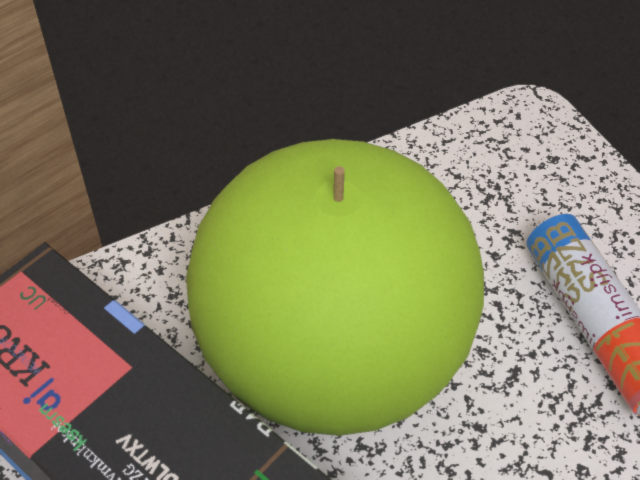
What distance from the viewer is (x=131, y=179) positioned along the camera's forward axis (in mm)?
1237

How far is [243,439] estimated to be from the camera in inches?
9.37

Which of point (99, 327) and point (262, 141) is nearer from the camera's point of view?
point (99, 327)

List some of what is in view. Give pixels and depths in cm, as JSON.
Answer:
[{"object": "battery", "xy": [592, 299], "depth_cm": 28.8}]

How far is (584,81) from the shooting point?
1.357 metres

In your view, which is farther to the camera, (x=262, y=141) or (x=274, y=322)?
(x=262, y=141)

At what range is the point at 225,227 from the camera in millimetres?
241

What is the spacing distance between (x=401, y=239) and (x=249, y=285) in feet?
0.126

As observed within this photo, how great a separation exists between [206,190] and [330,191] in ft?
3.289

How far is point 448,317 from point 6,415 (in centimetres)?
11.3

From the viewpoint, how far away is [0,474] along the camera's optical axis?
0.886 ft

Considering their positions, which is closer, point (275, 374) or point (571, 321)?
point (275, 374)

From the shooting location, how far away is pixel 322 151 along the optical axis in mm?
249

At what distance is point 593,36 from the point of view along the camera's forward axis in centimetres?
141.5

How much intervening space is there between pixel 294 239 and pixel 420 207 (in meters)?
0.033

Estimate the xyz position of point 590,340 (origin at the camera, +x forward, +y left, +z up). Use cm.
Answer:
(28.8, -8.1, -3.0)

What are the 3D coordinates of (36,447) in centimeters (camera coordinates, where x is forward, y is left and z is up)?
(23.6, 7.0, -5.1)

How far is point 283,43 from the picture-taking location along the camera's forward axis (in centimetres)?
140.0
